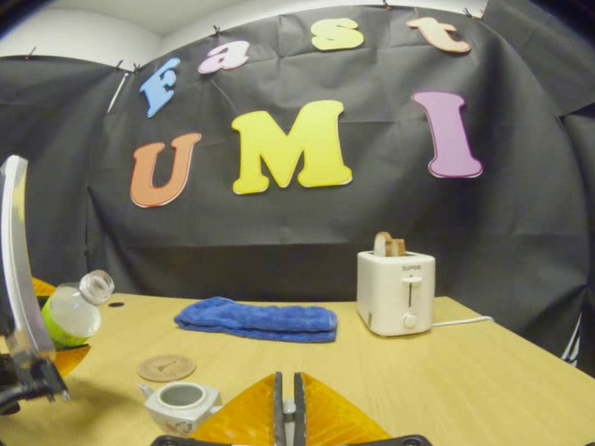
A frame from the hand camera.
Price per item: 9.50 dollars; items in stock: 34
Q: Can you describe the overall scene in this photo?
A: A light wooden table holds several household items, including a white toaster with bread in it, a folded blue cloth, a round brown coaster and a small white pot or cup. A clear bottle is held by a gripper with orange fingers on the left, and another pair of orange fingers is at the bottom. Behind the table hangs a black backdrop with colourful letters on it.
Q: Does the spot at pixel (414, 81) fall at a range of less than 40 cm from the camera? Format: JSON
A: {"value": false}
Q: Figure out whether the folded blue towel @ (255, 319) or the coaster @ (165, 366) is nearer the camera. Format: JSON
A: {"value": "coaster"}
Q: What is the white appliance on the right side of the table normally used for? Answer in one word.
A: Toasting
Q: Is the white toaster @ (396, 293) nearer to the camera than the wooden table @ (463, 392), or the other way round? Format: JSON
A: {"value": "wooden table"}
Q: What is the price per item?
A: 9.50 dollars
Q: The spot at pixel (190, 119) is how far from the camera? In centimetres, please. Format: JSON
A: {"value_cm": 97.3}
